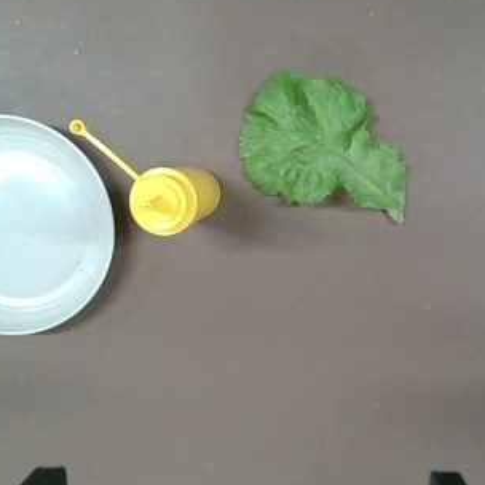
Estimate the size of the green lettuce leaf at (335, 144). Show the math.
Actual span: about 14.2 cm
Edge pixels: (243, 127), (398, 156)
Span in the image = sqrt((398 - 243)^2 + (156 - 127)^2) = 158 px
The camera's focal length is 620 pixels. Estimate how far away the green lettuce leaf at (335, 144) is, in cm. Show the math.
Distance = focal length * actual span / span in the image = 620 * 14.2 / 158 = 55.7 cm
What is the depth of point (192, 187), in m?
0.437
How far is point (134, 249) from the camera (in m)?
0.578
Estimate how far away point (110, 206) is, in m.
0.546
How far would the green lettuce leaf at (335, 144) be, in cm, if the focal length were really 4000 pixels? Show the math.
Distance = focal length * actual span / span in the image = 4000 * 14.2 / 158 = 359.5 cm
